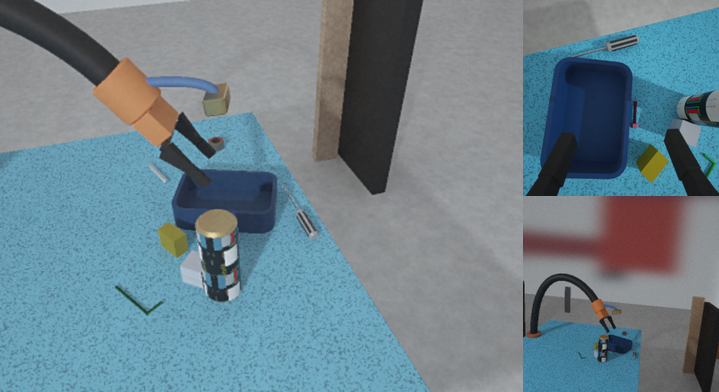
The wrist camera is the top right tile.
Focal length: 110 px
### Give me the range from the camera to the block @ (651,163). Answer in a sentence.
Looking through the camera, the block @ (651,163) is about 17.1 cm away.

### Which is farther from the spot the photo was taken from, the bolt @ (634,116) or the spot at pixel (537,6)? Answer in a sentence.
Between the bolt @ (634,116) and the spot at pixel (537,6), the greater distance from the camera belongs to the spot at pixel (537,6).

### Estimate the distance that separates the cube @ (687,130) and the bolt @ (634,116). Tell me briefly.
Straight-line distance, the cube @ (687,130) to the bolt @ (634,116): 8.9 cm.

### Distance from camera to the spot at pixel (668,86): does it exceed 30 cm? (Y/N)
N.

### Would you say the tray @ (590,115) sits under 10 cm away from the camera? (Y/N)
N.

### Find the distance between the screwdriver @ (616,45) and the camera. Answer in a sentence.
From the viewpoint of this photo, the screwdriver @ (616,45) is 21.2 cm away.

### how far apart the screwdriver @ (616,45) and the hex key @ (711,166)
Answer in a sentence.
From the screwdriver @ (616,45) to the hex key @ (711,166) it is 29.1 cm.

